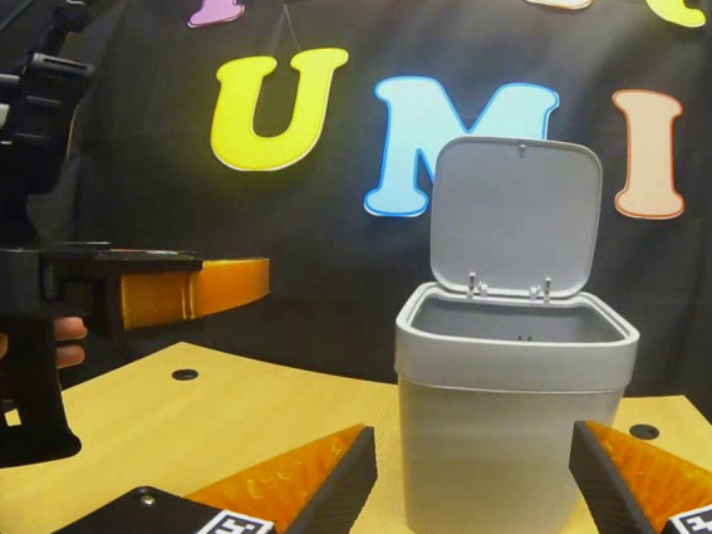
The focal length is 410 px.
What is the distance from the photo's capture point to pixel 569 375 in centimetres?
24.6

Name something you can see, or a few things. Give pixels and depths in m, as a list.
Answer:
- grey desktop bin (497, 426): 0.274 m
- table (183, 426): 0.546 m

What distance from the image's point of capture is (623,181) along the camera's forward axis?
594 millimetres

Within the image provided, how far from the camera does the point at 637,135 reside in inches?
22.50

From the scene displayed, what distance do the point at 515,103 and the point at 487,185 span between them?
1.130ft

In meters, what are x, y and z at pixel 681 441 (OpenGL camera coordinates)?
(0.495, -0.342, -0.424)

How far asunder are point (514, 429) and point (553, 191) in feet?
0.944

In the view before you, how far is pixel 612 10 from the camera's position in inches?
21.25

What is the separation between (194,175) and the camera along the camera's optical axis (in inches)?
30.80

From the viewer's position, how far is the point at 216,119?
75.0 cm

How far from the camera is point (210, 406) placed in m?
0.611

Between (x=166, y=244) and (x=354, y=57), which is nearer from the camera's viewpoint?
(x=354, y=57)

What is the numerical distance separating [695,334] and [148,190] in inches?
48.95

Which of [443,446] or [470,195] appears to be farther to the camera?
[470,195]

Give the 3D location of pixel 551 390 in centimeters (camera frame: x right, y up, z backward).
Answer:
(13.8, -10.6, -25.3)

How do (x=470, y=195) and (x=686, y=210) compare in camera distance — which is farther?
(x=686, y=210)

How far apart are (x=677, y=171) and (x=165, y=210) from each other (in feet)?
3.529

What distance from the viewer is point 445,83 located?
0.657m
